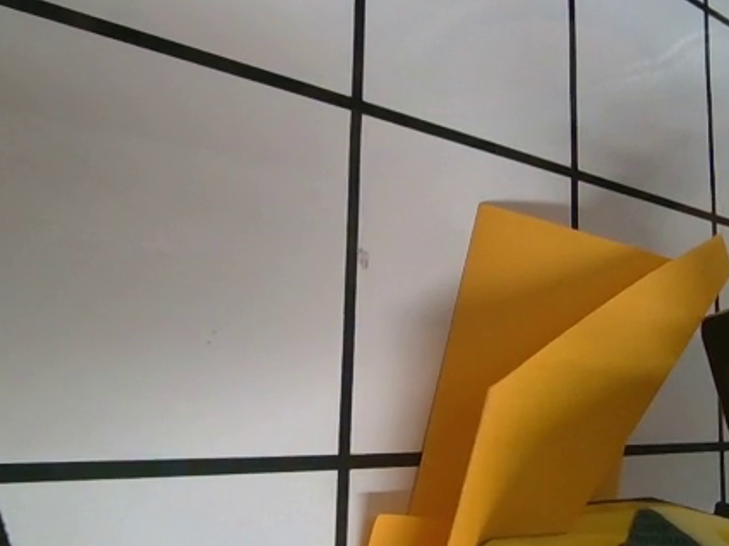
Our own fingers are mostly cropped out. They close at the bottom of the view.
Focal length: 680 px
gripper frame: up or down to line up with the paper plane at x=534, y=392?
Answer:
Move the gripper down.
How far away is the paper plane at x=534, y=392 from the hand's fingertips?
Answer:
The paper plane at x=534, y=392 is 10.8 centimeters away.
